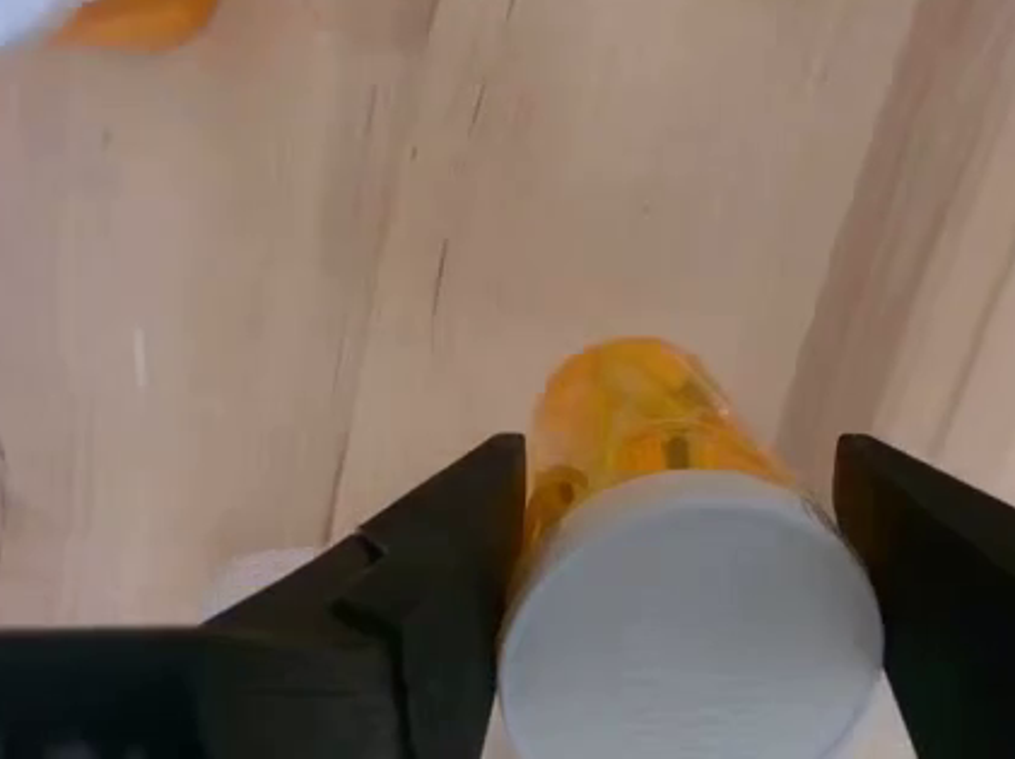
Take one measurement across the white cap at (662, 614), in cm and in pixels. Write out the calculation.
True size ~ 4.0 cm
Endpoints: (514, 614), (878, 614)
Apparent size = 878 - 514 = 364 px
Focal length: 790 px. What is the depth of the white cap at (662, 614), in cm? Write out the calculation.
Depth = focal length * true size / apparent size = 790 * 4.0 / 364 = 8.7 cm
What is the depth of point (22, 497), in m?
0.189
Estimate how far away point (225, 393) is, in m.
0.190
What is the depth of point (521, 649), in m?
0.082
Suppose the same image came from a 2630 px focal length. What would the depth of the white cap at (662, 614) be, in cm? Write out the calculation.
Depth = focal length * true size / apparent size = 2630 * 4.0 / 364 = 28.9 cm
